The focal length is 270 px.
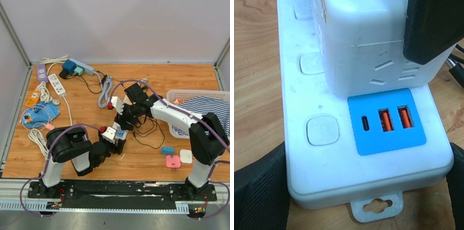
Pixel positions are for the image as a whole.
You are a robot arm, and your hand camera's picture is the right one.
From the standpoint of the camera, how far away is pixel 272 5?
0.713 ft

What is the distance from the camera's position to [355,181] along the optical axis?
117 millimetres

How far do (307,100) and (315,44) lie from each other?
0.124 ft

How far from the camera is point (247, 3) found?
218 millimetres

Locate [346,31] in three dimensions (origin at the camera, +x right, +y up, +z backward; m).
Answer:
(-0.001, 0.027, -0.088)

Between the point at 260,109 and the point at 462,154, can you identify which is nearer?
the point at 462,154

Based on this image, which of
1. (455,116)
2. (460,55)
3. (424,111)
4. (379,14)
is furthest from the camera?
(460,55)

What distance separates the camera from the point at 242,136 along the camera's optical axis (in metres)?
0.16

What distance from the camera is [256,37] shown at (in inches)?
7.89

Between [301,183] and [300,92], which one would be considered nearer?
[301,183]

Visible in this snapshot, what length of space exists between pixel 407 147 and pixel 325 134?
3.9cm

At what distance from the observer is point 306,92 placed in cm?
13.9

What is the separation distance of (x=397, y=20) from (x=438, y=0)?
0.055 feet

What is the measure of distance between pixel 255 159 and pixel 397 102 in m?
0.09

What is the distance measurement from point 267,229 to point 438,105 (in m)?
0.12

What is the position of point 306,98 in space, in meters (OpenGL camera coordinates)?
(-0.021, 0.009, -0.138)

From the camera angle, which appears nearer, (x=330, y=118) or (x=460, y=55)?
(x=330, y=118)

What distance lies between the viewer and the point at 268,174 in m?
0.10

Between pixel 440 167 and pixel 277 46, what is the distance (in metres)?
0.14

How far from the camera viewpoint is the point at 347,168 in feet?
0.39

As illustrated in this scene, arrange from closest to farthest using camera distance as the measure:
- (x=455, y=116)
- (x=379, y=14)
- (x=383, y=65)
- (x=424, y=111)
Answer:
(x=379, y=14), (x=383, y=65), (x=424, y=111), (x=455, y=116)

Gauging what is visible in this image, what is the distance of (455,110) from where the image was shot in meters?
0.17

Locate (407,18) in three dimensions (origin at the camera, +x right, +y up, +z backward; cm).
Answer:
(1.9, 3.1, -8.4)
